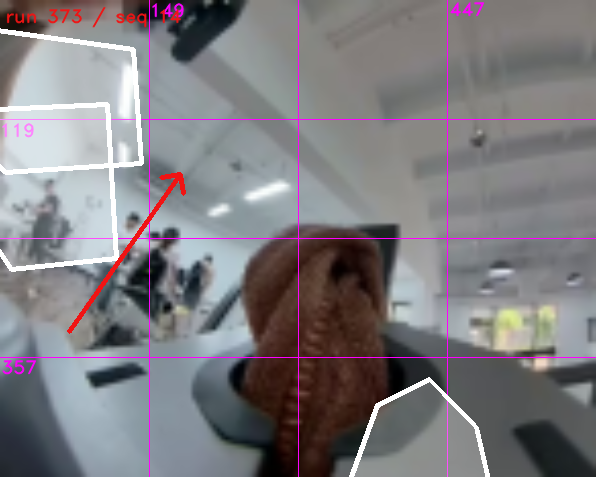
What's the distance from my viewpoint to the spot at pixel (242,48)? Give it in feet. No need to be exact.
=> 3 ft
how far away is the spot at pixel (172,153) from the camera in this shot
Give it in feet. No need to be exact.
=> 14 ft
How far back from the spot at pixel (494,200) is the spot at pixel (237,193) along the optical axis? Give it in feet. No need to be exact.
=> 9 ft
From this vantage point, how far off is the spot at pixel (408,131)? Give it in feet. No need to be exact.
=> 8 ft
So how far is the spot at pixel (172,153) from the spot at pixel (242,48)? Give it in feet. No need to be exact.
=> 15 ft
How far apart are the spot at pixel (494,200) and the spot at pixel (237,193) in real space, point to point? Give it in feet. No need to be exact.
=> 22 ft
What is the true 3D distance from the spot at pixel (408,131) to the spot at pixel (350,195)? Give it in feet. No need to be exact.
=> 6 ft
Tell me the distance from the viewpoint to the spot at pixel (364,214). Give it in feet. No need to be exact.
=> 6 ft
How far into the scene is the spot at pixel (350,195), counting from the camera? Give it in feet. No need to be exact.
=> 6 ft
